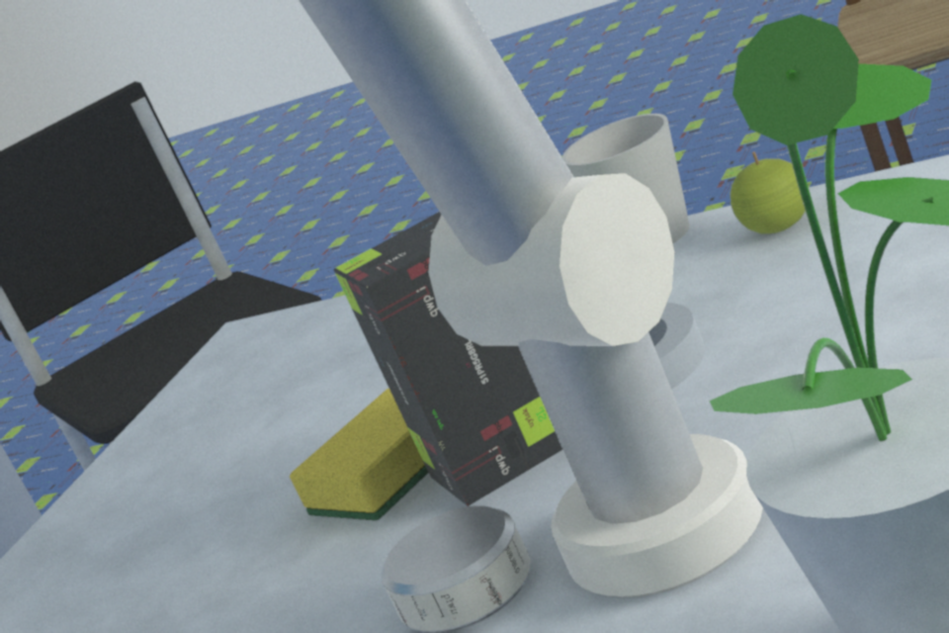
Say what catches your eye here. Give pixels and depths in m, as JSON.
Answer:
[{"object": "can", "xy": [456, 569], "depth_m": 0.961}, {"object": "sponge", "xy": [362, 466], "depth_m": 1.137}]

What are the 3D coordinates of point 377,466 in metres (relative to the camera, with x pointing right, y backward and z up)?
(-0.065, -1.135, -0.100)

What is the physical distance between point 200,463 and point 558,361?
0.535 meters

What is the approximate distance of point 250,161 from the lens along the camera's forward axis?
5.945 m

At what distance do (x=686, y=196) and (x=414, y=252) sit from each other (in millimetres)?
2901

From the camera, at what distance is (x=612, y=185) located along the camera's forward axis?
0.869 metres

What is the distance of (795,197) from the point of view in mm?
1278

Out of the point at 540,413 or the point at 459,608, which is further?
the point at 540,413

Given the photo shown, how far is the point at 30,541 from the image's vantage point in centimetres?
134.6

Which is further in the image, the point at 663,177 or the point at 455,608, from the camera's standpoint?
the point at 663,177

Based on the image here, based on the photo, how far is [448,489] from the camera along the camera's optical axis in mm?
1128

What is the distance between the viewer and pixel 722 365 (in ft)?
3.741

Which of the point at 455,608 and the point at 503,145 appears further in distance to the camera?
the point at 455,608

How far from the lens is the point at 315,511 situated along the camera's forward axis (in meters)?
1.175

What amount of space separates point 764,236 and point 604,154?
0.561ft

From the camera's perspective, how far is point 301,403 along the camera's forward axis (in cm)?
138.1

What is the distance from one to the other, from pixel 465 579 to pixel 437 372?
0.541ft

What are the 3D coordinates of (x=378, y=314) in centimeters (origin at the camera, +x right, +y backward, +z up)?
(-6.0, -105.1, 0.2)
